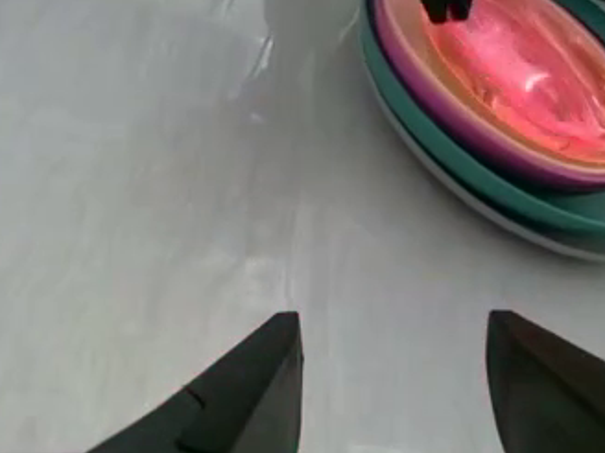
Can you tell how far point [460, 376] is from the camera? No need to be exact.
Looks like 0.28 m.
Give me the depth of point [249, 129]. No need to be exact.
Approximately 0.32 m.
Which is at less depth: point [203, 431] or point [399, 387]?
It looks like point [203, 431] is nearer.
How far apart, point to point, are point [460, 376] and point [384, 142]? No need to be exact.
Best guess: 0.14 m.
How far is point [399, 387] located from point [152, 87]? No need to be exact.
That's roughly 0.19 m.
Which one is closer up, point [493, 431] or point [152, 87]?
point [493, 431]
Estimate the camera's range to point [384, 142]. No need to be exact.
It's roughly 0.35 m from the lens.
